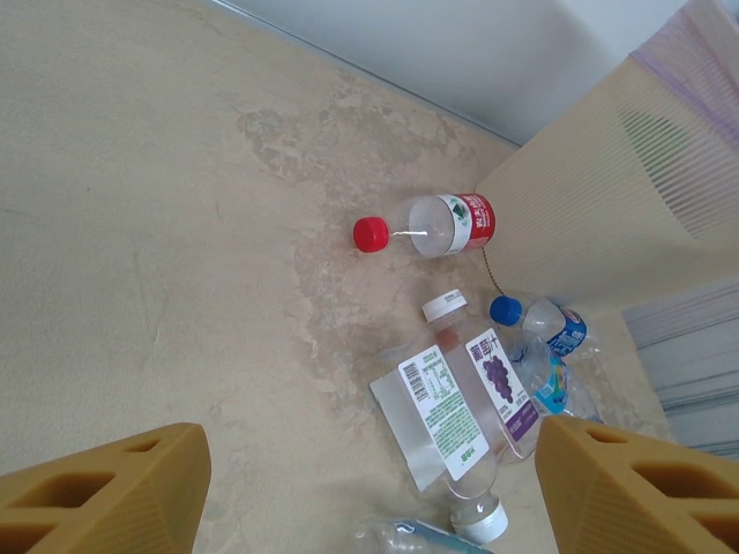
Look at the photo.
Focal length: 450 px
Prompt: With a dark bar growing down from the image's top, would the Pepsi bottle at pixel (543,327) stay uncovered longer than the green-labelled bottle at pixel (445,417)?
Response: no

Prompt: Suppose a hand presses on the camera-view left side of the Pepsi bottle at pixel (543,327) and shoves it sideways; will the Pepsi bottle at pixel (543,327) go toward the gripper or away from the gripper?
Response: away from the gripper

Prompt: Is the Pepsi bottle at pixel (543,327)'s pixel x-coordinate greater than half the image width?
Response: yes

